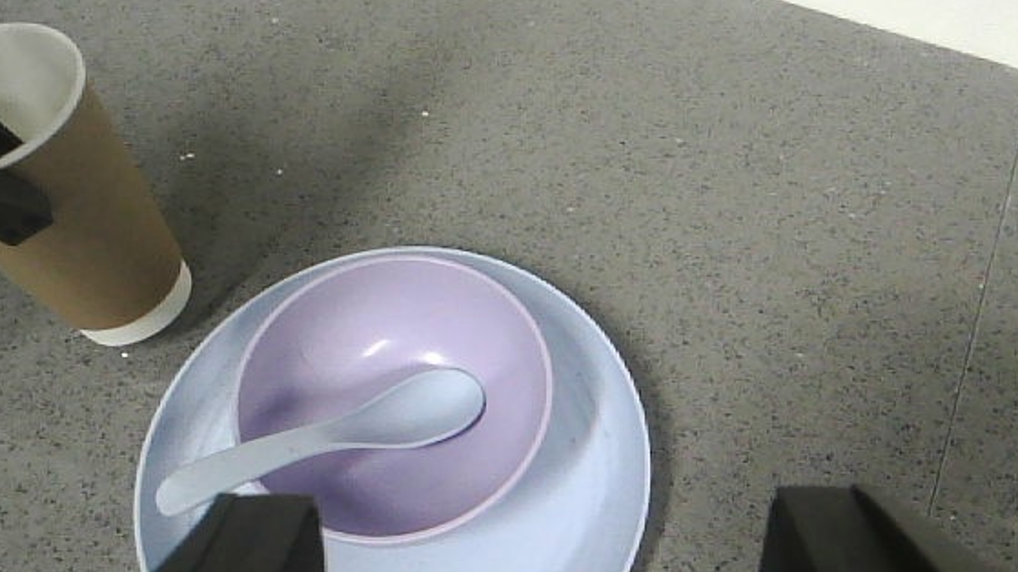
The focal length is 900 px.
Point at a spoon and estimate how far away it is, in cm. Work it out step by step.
Pixel: (434, 405)
Opposite edges: (155, 498), (481, 389)
Span in pixels = sqrt((481 - 155)^2 + (498 - 389)^2) = 344 px
True span: about 14.8 cm
Distance from the camera = focal length * true span / span in pixels = 900 * 14.8 / 344 = 38.7 cm
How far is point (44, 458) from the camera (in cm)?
41.9
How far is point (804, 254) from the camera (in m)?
0.488
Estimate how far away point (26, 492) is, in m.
0.411
